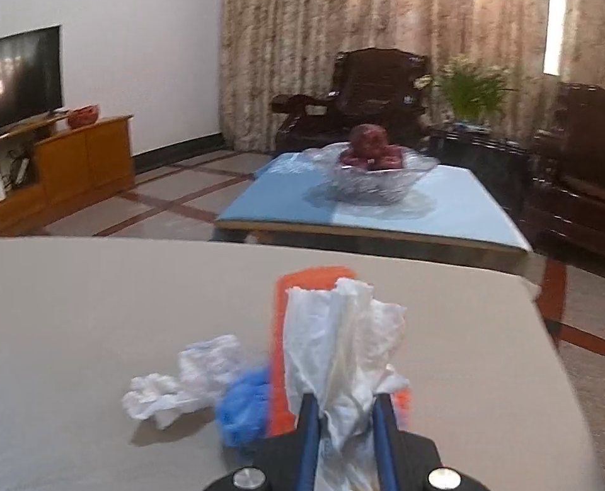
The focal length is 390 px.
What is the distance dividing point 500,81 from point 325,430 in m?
2.337

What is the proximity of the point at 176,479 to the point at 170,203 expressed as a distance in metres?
2.376

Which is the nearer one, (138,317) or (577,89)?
(138,317)

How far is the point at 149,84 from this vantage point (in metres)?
3.133

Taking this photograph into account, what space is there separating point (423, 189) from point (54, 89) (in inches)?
106.52

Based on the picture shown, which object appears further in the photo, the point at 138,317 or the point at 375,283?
the point at 375,283

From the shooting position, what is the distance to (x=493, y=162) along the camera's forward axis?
2118 mm

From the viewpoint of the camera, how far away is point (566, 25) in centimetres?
185.5

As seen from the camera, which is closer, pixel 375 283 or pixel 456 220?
pixel 375 283

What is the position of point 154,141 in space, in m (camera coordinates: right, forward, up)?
(-1.389, 3.385, 1.010)

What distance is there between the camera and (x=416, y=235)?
0.645 m

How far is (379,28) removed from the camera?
104.78 inches

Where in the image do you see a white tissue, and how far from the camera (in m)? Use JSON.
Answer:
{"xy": [345, 342], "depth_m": 0.113}

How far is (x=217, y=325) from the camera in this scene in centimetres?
41.4

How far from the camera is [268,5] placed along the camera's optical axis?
3.181 meters

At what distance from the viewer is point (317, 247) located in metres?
0.691

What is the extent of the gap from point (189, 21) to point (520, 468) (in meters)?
4.091

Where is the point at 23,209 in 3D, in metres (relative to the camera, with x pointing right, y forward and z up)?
(-1.915, 2.155, 0.343)
